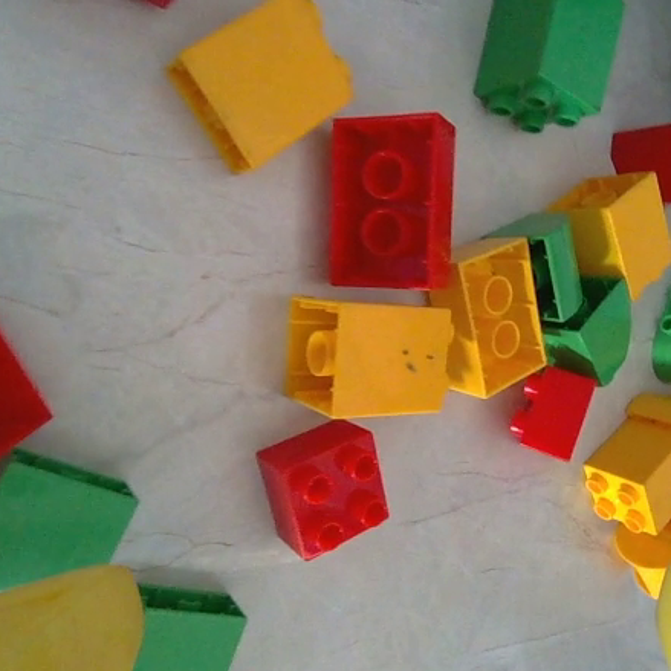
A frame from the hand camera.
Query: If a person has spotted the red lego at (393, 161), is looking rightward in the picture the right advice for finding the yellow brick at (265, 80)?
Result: No
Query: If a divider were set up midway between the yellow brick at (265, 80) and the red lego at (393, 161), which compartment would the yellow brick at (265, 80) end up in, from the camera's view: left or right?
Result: Left
